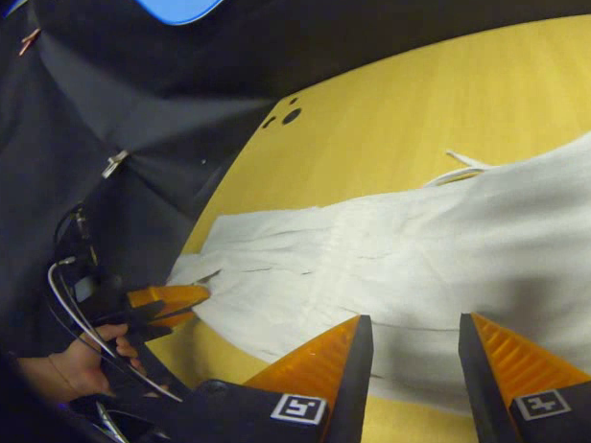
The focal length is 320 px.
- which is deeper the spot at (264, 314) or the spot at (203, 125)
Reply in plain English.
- I think the spot at (203, 125).
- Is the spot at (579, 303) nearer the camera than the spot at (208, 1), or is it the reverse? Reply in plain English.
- The spot at (579, 303) is the nearer one.
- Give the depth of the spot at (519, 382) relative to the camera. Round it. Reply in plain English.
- Somewhere near 3 in.
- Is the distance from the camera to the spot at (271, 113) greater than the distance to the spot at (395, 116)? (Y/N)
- Y
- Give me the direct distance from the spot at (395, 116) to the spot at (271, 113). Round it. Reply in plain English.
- They're about 19 in apart.
